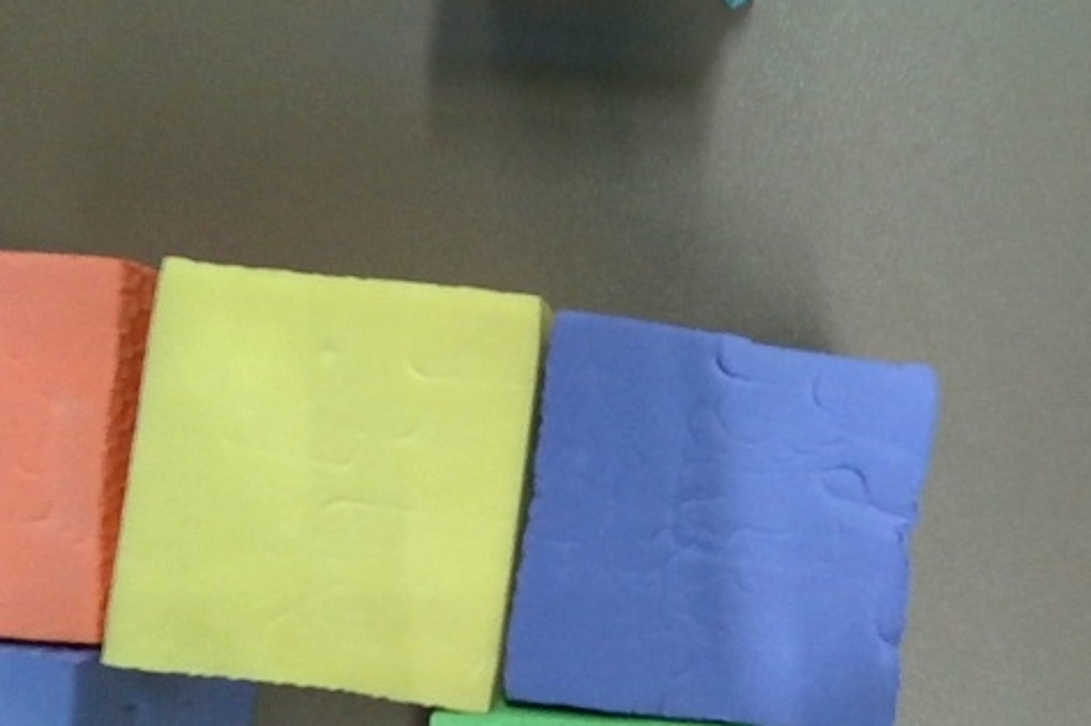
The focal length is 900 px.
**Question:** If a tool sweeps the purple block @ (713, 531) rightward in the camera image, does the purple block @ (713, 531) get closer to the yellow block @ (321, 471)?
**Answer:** no

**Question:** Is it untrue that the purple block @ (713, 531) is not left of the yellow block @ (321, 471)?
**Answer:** no

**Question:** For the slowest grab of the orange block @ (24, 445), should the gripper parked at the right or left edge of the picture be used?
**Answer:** right

